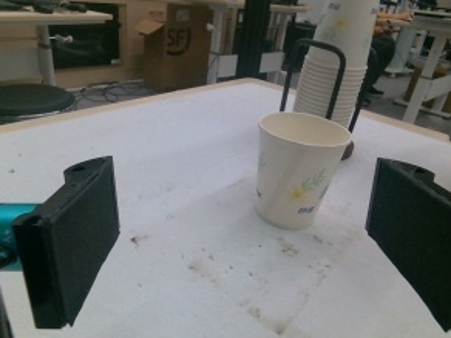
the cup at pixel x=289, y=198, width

2.2 inches.

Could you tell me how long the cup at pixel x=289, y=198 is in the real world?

3.8 inches.

